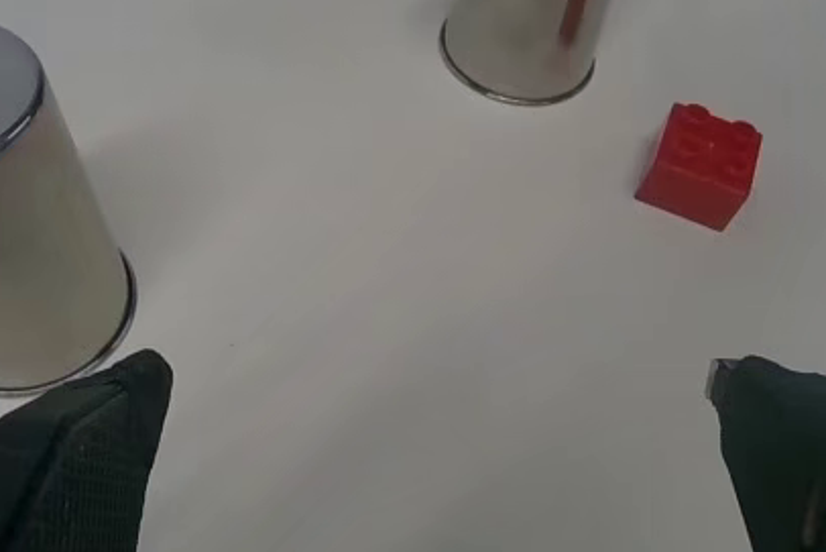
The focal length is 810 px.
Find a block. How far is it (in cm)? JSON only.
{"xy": [698, 161], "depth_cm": 25.8}
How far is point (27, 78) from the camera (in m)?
0.18
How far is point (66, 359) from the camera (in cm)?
22.7
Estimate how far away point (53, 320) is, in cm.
21.4
